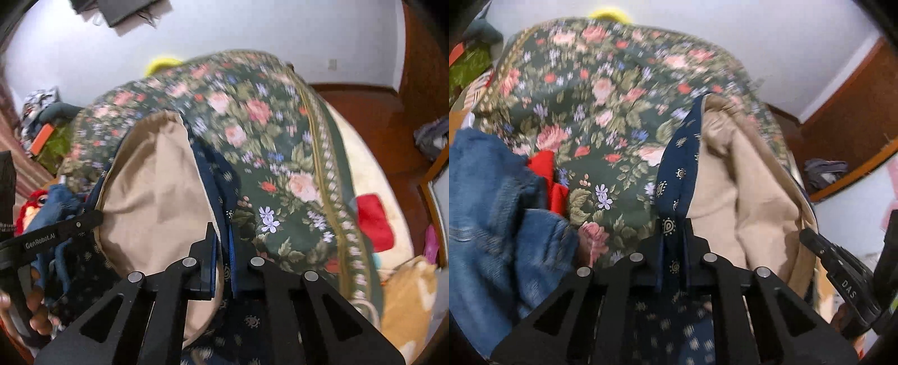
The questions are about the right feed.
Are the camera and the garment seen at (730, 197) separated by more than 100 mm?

Yes

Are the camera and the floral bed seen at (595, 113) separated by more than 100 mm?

Yes

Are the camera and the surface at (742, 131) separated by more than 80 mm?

Yes

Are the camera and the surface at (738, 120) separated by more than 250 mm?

No

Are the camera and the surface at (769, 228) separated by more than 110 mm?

Yes

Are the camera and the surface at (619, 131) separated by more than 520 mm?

No

